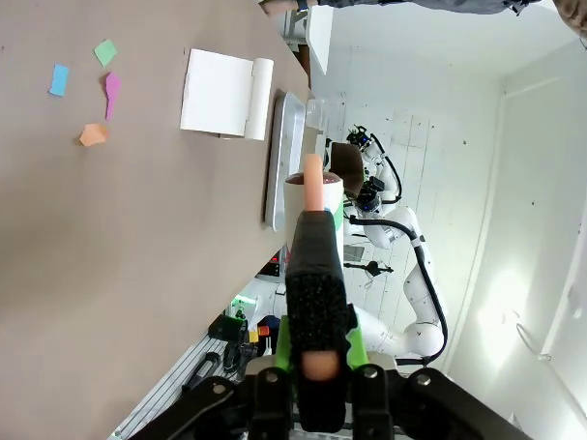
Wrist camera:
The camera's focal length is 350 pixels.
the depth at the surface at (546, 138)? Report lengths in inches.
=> 92.5 in
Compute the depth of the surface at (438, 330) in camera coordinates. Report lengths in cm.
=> 102.0 cm
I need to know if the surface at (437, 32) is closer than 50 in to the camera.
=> no
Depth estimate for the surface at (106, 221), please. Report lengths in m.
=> 0.292 m
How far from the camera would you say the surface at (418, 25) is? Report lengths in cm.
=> 272.9 cm
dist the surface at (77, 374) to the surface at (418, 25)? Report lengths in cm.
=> 340.5 cm
